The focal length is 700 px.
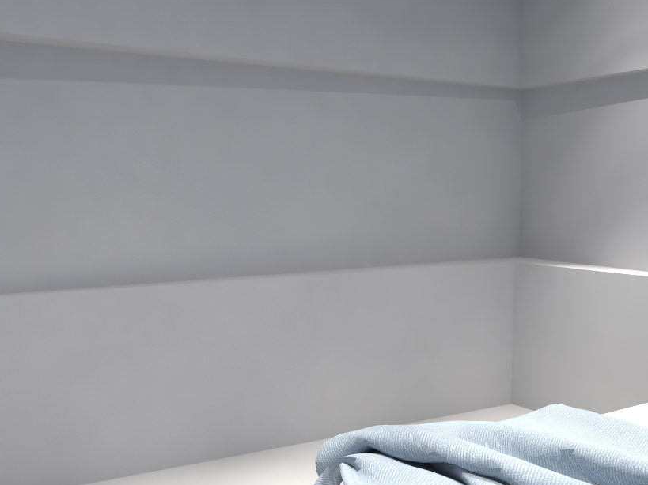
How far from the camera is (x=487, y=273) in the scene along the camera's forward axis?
14.0ft

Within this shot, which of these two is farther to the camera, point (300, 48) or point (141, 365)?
point (300, 48)

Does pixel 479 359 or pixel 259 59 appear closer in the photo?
pixel 259 59

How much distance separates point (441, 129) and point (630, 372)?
174 centimetres

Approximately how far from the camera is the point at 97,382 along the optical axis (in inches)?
127

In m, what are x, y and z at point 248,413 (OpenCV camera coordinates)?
(-0.38, 0.88, 3.60)

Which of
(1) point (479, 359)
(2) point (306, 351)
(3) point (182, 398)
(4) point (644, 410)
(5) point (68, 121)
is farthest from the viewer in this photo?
(1) point (479, 359)

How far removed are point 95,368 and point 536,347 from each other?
256cm

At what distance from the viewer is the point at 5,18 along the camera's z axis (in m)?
2.86

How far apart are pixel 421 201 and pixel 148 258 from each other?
1697 mm

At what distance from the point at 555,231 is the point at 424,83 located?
1.26 meters

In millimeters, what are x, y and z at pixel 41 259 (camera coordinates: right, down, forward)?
(-1271, 76, 3157)

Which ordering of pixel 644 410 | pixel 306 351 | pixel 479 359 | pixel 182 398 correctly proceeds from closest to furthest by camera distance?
pixel 644 410
pixel 182 398
pixel 306 351
pixel 479 359

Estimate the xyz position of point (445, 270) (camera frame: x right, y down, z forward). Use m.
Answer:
(0.71, 0.16, 4.12)

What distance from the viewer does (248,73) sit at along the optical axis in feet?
11.8

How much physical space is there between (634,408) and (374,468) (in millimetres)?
1439

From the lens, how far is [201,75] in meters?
3.48

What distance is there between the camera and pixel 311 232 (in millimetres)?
3864

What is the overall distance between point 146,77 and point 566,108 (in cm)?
253

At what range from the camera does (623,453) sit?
2.07 m

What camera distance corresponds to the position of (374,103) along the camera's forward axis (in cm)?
402

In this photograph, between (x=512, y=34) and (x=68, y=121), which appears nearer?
(x=68, y=121)

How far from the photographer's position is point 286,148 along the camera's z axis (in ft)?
12.3
